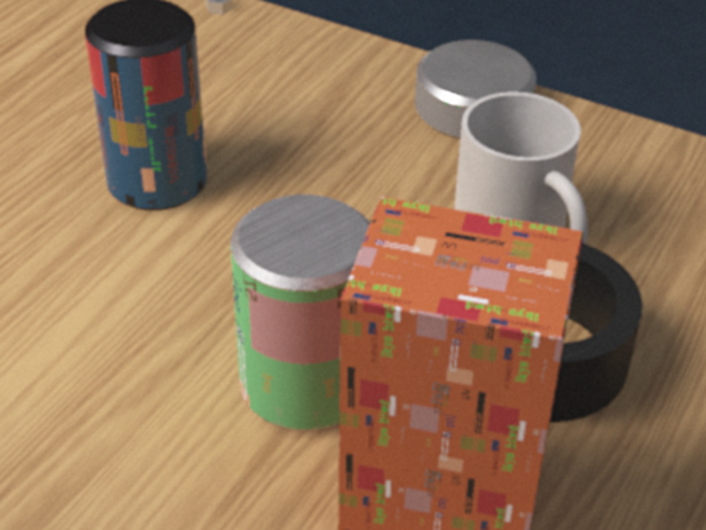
estimated 3D distance, the box located at (450, 381) to the mug located at (521, 178): 23.9 centimetres
estimated depth of the mug located at (521, 178): 74.5 centimetres
the box located at (450, 381) depth estimate: 53.6 centimetres
the point at (295, 316) observed depth: 62.6 centimetres
foreground pick, the point at (260, 372) vs the point at (186, 95): the point at (260, 372)
